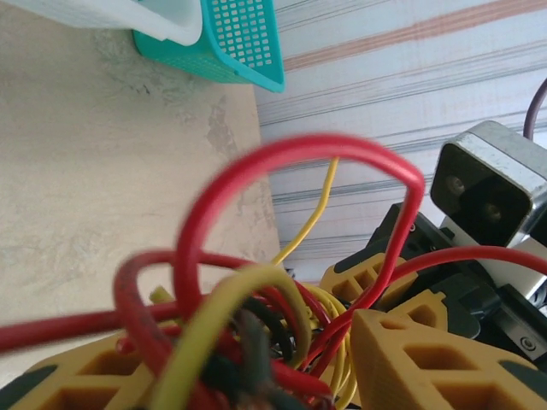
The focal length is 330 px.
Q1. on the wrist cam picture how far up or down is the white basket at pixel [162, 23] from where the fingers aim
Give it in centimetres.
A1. 8 cm up.

